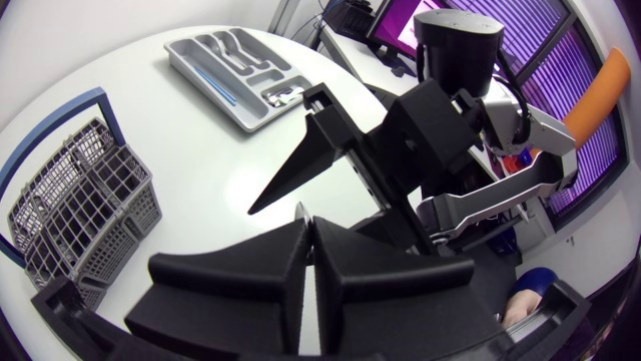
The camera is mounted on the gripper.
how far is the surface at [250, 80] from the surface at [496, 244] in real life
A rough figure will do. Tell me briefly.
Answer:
112 inches
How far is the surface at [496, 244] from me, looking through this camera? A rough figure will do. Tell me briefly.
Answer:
72 inches.
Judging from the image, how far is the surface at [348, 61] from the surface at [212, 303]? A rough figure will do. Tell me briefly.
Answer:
Roughly 42 inches in a straight line.
